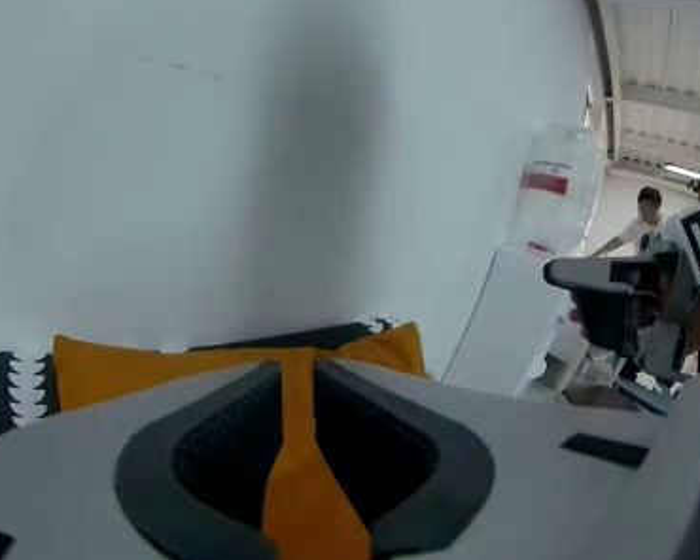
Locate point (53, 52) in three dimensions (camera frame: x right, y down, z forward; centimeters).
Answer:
(-26.4, -20.0, 11.8)

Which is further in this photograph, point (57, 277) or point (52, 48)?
point (57, 277)

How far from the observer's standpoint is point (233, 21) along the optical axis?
216 mm

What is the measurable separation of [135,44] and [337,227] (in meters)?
0.369

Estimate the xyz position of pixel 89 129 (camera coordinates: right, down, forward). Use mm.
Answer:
(-247, -138, 177)

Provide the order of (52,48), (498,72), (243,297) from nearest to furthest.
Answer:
(52,48) < (243,297) < (498,72)

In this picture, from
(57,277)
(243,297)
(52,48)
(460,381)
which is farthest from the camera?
(460,381)

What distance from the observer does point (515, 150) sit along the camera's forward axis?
82.7cm

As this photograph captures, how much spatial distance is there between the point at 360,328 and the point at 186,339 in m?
0.323

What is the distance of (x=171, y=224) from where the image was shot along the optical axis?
10.95 inches

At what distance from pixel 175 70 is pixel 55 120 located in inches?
5.22

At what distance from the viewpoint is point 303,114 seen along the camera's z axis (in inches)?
12.87

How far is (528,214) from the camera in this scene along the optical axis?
3.048 ft

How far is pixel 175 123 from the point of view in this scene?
0.760 ft

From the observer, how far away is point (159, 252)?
0.283 metres

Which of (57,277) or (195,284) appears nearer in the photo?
(57,277)

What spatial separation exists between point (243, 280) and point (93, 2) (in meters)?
0.375

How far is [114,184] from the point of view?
21.8 cm

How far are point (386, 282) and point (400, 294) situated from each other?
71 mm

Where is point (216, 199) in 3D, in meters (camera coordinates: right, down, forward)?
(-0.157, -0.093, 0.303)

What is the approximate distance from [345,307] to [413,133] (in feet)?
1.153

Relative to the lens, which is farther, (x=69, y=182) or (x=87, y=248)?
(x=87, y=248)

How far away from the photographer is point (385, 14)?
333 millimetres
